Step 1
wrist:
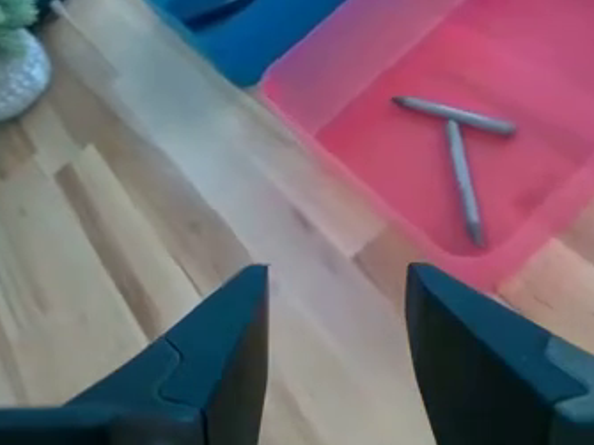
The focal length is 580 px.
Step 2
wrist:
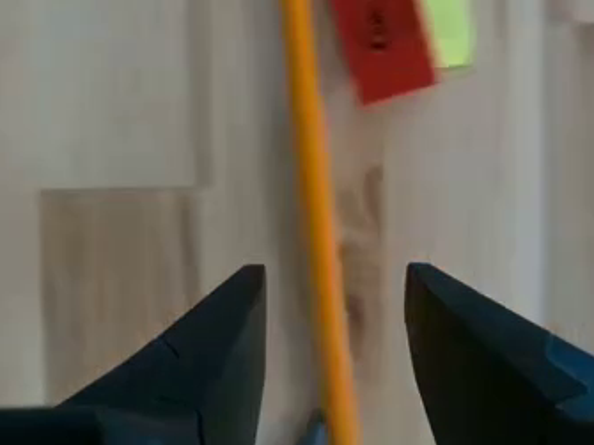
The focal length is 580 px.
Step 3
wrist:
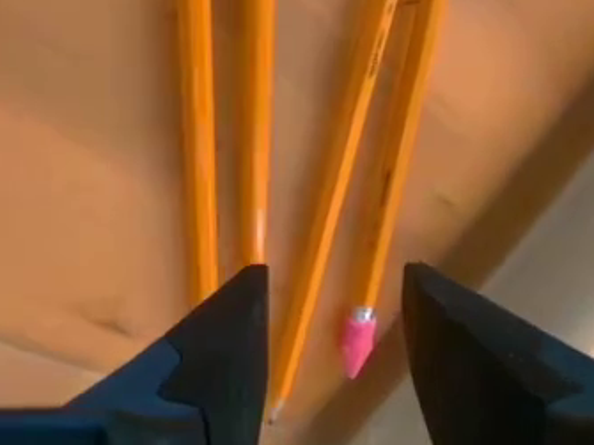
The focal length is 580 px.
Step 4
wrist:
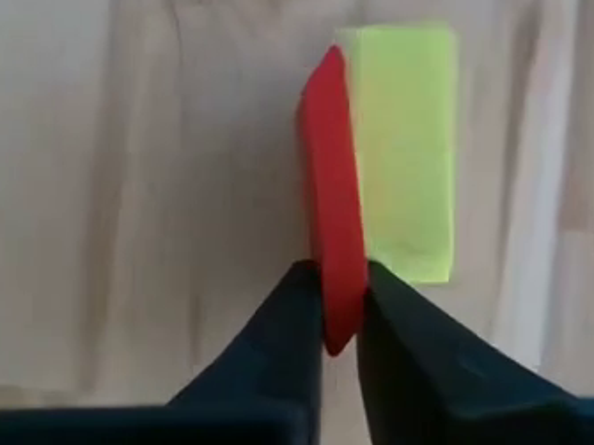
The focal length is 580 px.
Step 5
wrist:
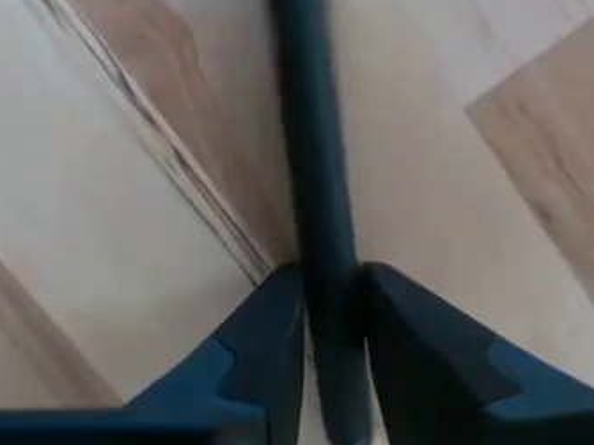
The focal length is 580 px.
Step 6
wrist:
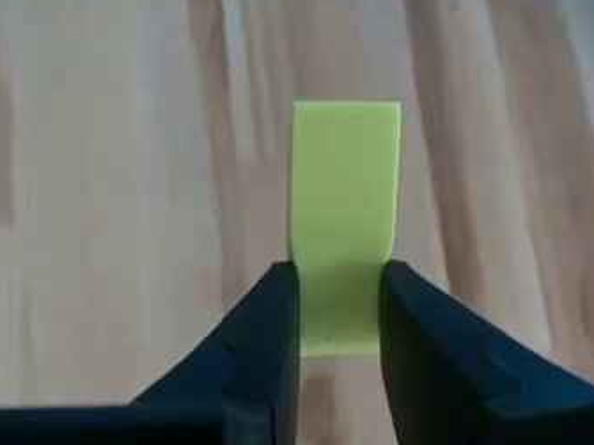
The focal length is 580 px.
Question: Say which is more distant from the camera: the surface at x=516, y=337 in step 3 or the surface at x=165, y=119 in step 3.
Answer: the surface at x=165, y=119 in step 3

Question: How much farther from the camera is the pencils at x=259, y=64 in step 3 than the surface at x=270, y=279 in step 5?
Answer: 2.0 inches

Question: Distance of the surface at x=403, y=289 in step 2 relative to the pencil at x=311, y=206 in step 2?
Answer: approximately 1.3 inches

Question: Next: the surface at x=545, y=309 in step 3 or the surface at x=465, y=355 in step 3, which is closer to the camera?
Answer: the surface at x=465, y=355 in step 3

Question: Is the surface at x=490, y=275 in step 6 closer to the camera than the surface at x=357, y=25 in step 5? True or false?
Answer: false

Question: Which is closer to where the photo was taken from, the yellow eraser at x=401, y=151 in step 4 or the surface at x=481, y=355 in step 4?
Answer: the surface at x=481, y=355 in step 4

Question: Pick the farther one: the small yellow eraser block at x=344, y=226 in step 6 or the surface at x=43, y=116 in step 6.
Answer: the surface at x=43, y=116 in step 6

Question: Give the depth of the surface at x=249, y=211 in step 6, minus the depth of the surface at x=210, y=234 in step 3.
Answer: 3.2 inches

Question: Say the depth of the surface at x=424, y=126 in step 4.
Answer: approximately 4.2 inches

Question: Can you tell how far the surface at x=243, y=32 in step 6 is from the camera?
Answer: approximately 10.1 inches

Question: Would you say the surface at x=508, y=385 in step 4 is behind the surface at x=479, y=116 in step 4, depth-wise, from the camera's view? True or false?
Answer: false

